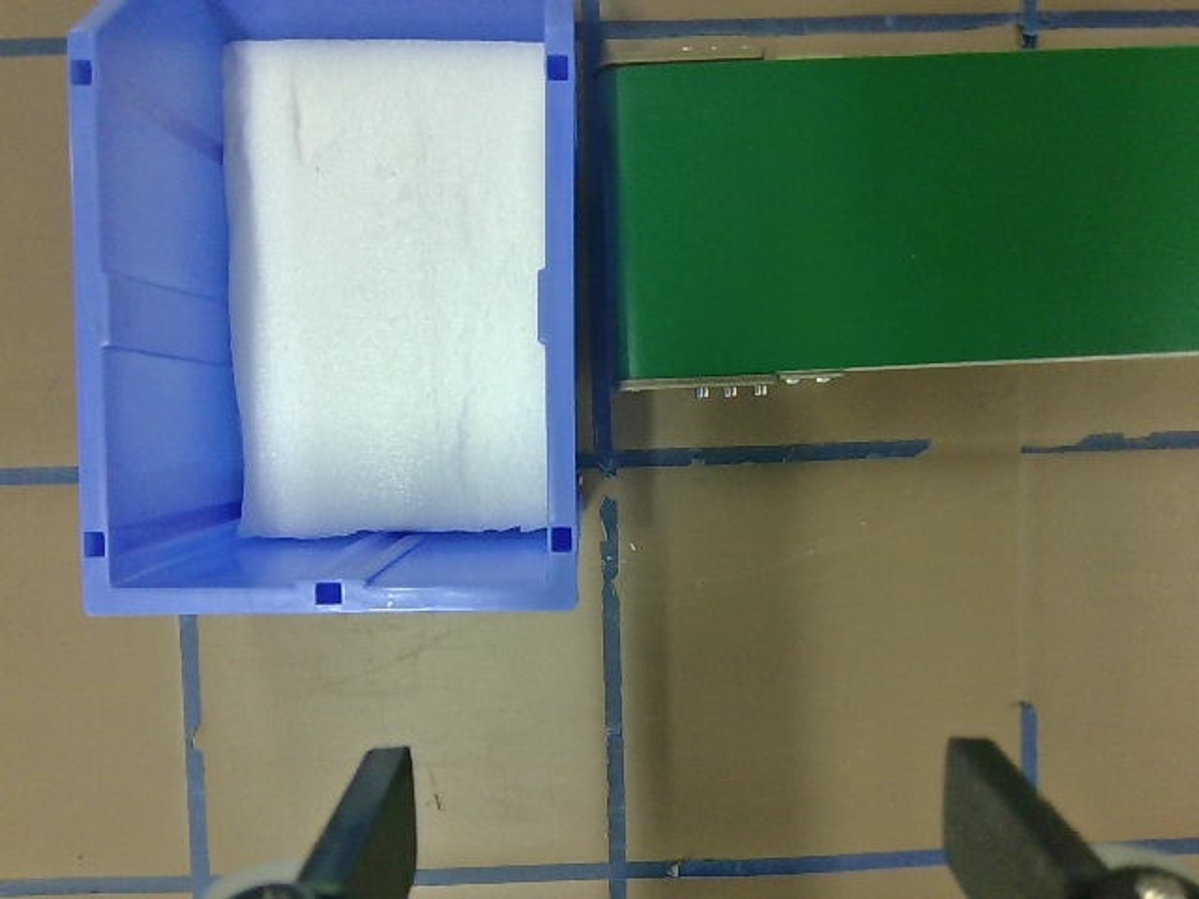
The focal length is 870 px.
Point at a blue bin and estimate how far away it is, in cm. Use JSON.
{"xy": [160, 431], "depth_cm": 39.3}
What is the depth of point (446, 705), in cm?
49.6
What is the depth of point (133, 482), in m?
0.373
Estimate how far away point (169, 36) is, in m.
0.403
